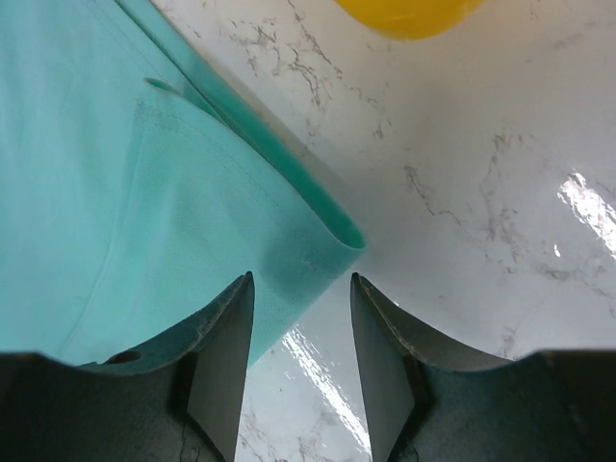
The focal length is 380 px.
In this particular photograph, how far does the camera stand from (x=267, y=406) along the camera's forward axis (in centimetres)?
20.0

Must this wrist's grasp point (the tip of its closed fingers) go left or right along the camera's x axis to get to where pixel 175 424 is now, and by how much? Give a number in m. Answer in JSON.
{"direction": "left", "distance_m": 0.020}

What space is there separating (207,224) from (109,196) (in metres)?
0.083

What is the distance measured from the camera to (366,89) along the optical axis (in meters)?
0.143

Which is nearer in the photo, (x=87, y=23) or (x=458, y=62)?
(x=458, y=62)

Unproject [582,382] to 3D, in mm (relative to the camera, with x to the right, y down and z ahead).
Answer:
(24, 13, 32)

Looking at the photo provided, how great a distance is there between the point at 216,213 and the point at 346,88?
82 mm

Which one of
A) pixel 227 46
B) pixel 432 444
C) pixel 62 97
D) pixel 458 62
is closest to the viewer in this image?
pixel 432 444

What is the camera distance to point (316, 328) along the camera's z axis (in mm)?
175

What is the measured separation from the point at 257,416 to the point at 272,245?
0.103m

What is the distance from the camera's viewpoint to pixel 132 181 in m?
0.200

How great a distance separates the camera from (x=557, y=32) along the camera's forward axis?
113mm

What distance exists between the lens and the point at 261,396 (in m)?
0.200

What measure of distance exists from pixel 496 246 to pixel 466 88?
0.056 meters

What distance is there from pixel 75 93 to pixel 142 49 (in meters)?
0.063

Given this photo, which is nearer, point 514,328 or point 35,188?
point 514,328

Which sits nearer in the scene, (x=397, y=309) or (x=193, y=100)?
(x=397, y=309)

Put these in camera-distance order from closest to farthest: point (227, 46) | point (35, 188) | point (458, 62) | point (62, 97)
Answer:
point (458, 62) → point (227, 46) → point (62, 97) → point (35, 188)

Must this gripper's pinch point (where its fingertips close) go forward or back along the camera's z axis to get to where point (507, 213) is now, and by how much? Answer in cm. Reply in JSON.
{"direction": "back", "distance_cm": 2.0}

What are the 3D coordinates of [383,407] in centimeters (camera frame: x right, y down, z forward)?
(1.8, 4.2, 8.9)

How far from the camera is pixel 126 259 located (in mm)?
223

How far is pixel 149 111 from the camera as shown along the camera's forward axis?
6.97 inches

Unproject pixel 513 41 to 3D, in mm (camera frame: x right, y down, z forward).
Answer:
(66, -60, 118)

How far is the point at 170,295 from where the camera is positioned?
0.210 metres

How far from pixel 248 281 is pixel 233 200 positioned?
1.93 inches

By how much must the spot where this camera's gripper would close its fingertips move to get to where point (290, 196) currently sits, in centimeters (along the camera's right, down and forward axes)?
(-0.5, -3.5, 0.7)

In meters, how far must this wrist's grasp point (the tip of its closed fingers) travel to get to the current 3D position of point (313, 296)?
0.021
